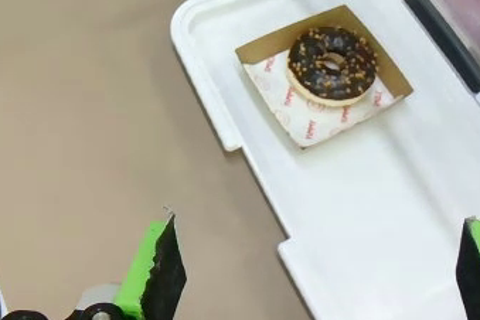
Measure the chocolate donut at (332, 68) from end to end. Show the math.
Actual size ~ 9.1 cm
Endpoints: (288, 66), (375, 66)
Apparent size = 375 - 288 = 87 px
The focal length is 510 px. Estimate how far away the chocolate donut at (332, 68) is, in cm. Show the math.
Distance = focal length * actual size / apparent size = 510 * 9.1 / 87 = 53.3 cm
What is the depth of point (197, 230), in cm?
45.0
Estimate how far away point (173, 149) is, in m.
0.485
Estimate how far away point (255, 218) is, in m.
0.465
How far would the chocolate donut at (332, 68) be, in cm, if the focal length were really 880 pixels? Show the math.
Distance = focal length * actual size / apparent size = 880 * 9.1 / 87 = 92.0 cm
